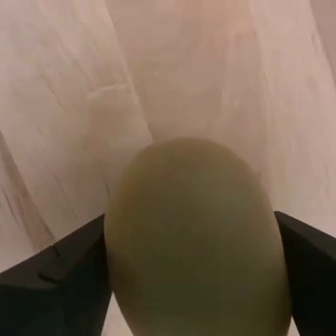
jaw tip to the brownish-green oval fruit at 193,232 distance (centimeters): 3.6
